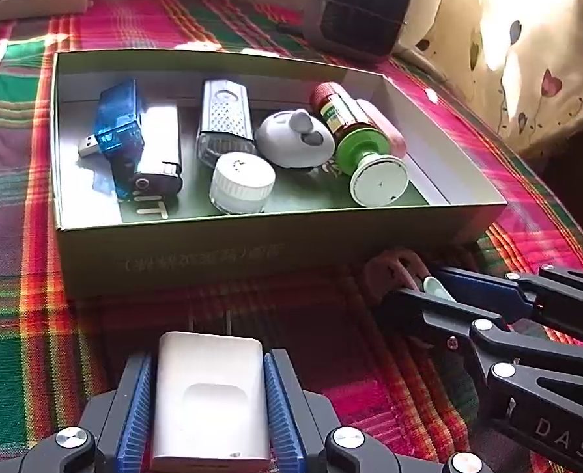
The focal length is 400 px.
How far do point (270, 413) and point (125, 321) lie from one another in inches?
2.44

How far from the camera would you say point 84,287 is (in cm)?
12.2

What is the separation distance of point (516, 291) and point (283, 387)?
118 millimetres

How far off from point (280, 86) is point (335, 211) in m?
0.151

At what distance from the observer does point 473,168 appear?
0.247m

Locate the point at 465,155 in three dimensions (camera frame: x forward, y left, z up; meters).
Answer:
(0.251, -0.119, 0.054)

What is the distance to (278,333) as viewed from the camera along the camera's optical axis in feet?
0.492

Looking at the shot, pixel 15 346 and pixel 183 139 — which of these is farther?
pixel 183 139

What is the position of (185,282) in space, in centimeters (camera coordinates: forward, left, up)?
(14.6, 3.9, -1.7)

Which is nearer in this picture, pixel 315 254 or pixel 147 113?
pixel 315 254

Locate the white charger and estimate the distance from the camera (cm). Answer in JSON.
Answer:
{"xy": [212, 402], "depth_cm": 10.2}

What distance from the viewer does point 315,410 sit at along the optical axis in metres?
0.091

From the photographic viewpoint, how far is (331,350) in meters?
0.153

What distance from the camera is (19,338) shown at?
0.108 meters

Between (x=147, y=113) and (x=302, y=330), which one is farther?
(x=147, y=113)

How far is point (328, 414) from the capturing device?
0.296ft

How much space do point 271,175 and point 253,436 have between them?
115 mm

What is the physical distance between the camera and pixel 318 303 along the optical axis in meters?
0.167
